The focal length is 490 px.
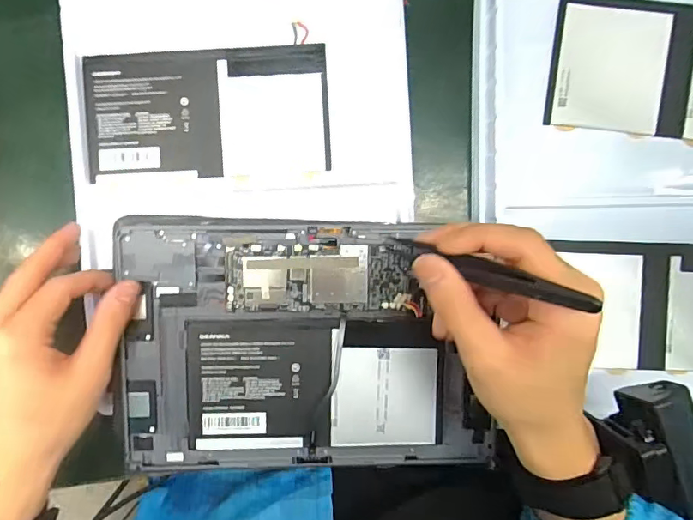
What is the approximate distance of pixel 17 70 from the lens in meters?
0.331

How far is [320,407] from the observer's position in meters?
0.335

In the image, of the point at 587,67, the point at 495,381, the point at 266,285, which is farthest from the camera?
the point at 587,67

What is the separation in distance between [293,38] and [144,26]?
107mm

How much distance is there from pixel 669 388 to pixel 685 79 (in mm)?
216

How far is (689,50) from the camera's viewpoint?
0.362 m

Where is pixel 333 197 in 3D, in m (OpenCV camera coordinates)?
(-0.010, -0.045, 0.353)

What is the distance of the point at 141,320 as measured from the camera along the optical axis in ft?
1.032

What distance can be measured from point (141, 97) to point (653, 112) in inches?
14.23

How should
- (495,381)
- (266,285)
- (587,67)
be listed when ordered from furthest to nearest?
1. (587,67)
2. (266,285)
3. (495,381)

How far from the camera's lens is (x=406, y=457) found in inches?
13.83

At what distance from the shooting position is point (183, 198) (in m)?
0.347

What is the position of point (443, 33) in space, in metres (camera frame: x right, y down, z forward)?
(0.072, -0.170, 0.374)

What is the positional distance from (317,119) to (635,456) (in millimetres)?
284

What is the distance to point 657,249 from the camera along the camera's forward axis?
14.25 inches

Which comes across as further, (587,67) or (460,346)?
(587,67)

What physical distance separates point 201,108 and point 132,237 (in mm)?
107

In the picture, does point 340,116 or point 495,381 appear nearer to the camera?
point 495,381

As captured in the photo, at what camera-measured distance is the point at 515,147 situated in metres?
0.354

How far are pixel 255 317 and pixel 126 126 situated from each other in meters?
0.167

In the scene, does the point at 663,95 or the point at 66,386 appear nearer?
the point at 66,386

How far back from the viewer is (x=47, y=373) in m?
0.271

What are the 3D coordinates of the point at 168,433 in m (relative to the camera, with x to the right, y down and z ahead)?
(-0.123, 0.120, 0.326)
